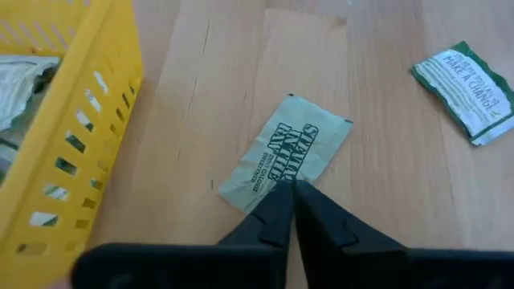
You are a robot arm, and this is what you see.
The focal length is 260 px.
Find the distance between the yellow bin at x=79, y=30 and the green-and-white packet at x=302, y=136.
approx 9.2cm
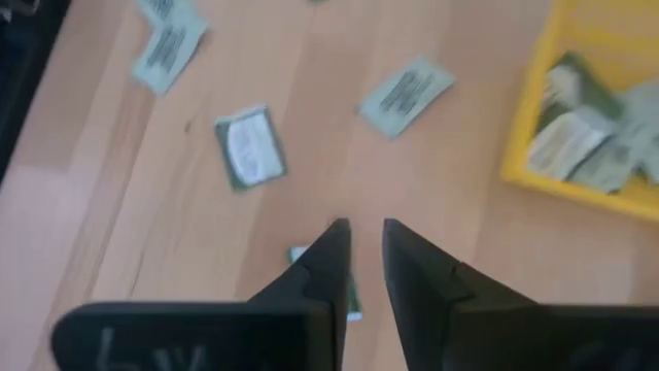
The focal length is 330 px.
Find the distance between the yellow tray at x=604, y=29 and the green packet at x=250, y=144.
approx 21.8cm
